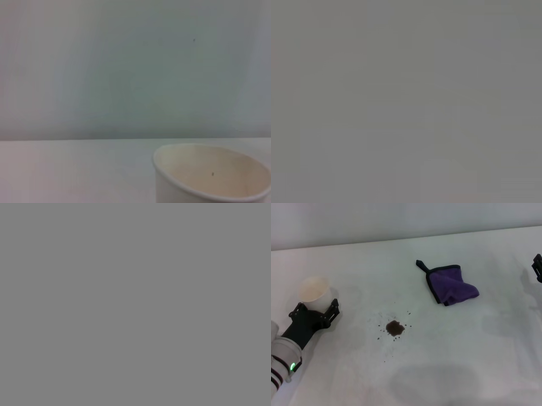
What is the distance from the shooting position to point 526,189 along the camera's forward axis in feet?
1.295

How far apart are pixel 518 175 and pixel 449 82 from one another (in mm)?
76

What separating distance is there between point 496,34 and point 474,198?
0.329ft

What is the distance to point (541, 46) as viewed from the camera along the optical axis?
37.9cm

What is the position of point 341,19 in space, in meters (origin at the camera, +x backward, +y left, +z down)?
(-0.350, 0.035, -0.044)

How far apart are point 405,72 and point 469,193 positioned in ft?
0.284

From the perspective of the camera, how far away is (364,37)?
0.355m

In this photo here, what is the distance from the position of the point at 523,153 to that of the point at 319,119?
127 millimetres

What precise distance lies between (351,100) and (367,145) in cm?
2.9

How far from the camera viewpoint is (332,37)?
1.151 feet

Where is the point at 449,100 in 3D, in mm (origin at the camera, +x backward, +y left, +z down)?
(-372, -25, -1)

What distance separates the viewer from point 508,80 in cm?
37.8

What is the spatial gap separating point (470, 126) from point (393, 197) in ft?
0.205

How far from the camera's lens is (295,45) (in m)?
0.348

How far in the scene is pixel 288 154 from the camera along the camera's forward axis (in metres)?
0.357

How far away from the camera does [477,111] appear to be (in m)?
0.377

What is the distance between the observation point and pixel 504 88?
1.242ft

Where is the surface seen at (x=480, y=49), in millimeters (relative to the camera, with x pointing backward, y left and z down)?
(-371, -43, -30)
